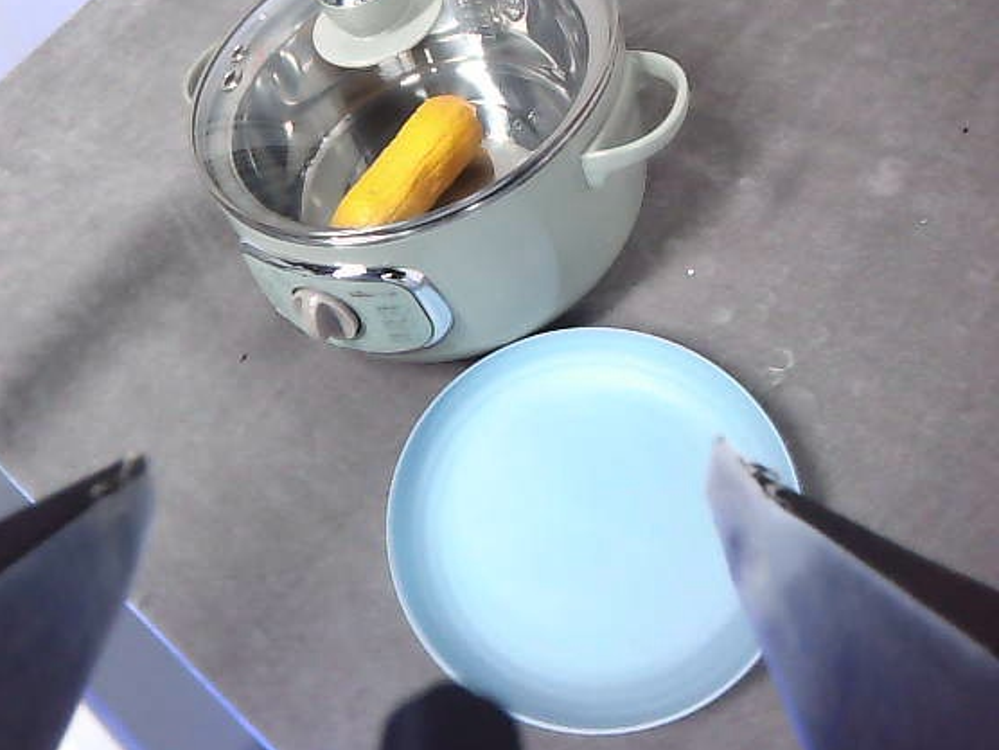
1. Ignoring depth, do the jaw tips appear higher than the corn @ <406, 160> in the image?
No.
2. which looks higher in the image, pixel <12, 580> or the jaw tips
The jaw tips are higher in the image.
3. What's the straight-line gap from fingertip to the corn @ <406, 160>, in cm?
The gap is 35.2 cm.
